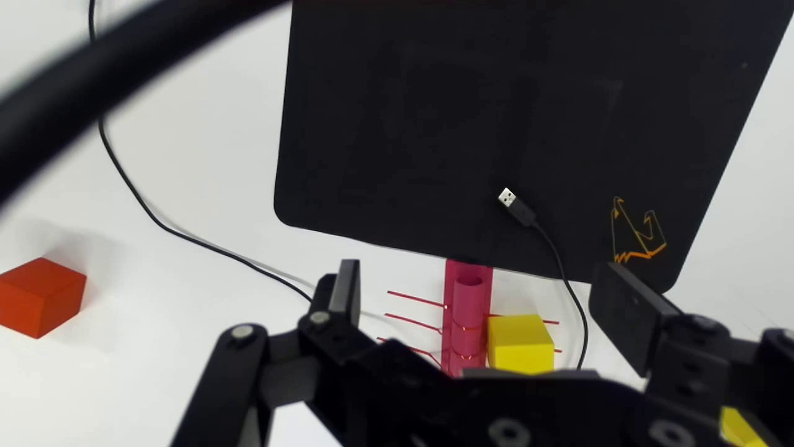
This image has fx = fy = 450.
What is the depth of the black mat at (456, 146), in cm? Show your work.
Actual span ~ 37.3 cm
Endpoints: (279, 146), (734, 146)
Span in the image = 734 - 279 = 455 px
Depth = focal length * actual span / span in the image = 450 * 37.3 / 455 = 36.9 cm
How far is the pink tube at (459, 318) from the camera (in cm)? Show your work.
Actual span ~ 4.2 cm
Endpoints: (442, 317), (487, 320)
Span in the image = sqrt((487 - 442)**2 + (320 - 317)**2) = 45 px
Depth = focal length * actual span / span in the image = 450 * 4.2 / 45 = 42.0 cm
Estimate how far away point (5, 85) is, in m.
0.41
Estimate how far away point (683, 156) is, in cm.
36.7
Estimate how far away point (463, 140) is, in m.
0.37
